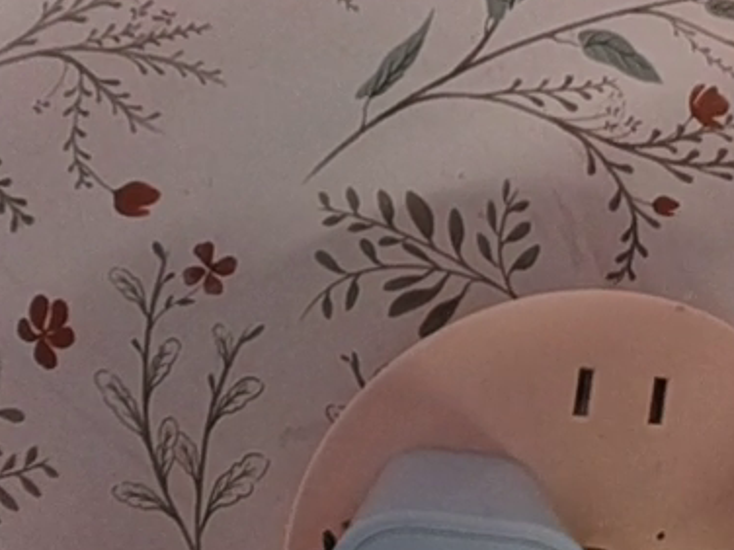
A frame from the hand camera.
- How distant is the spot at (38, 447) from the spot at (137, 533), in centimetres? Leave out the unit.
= 3.3
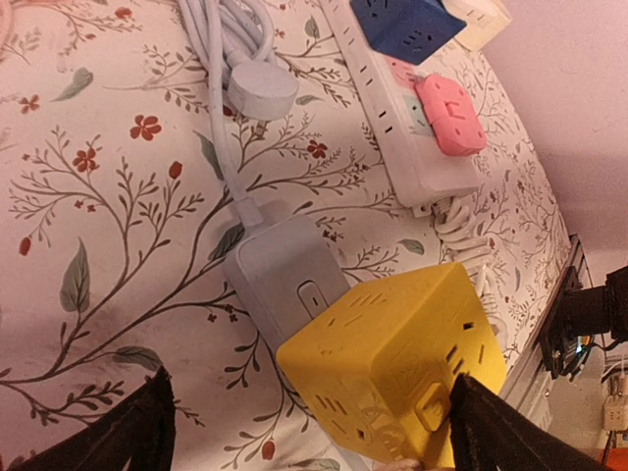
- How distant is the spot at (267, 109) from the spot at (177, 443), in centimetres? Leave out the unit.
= 16.4
